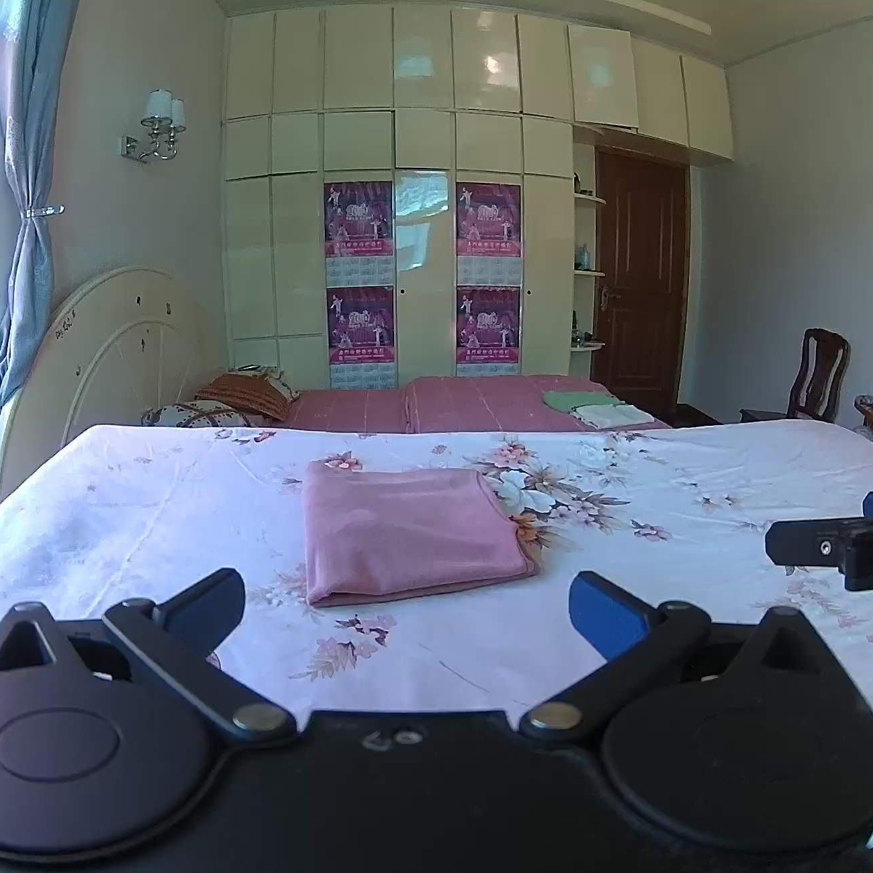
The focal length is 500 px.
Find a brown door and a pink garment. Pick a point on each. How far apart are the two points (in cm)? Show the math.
Brown door: pixel (640, 283), depth ≈ 313.6 cm
Pink garment: pixel (409, 537), depth ≈ 51.0 cm
Offset in the image plane ≈ 209.5 cm
Depth offset = 313.6 - 51.0 = 262.6 cm
Total distance = √(offset in the image plane² + depth offset²) = √(209.5² + 262.6²) = 335.9 cm
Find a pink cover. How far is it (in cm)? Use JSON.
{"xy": [477, 402], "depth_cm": 199.4}
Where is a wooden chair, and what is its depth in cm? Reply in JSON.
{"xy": [814, 375], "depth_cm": 206.8}
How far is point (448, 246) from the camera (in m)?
2.622
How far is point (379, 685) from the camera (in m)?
0.367
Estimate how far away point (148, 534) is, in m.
0.558
